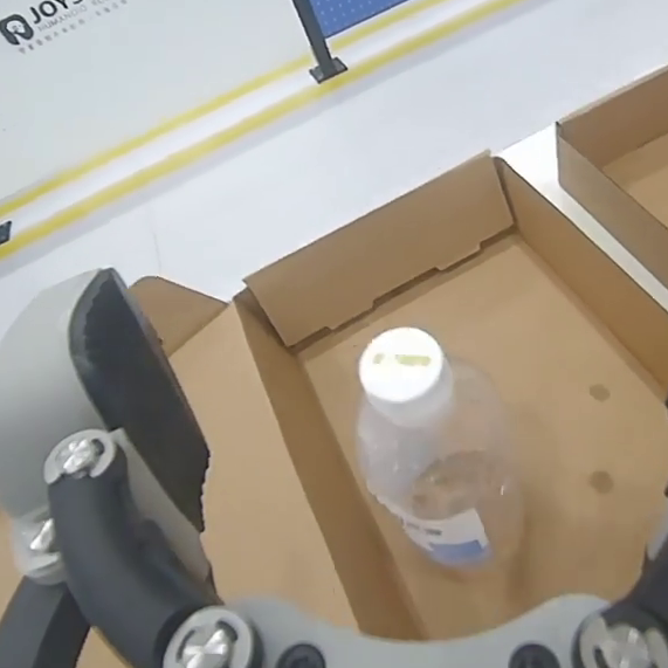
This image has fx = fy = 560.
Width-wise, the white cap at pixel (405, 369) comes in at 2.9 centimetres.
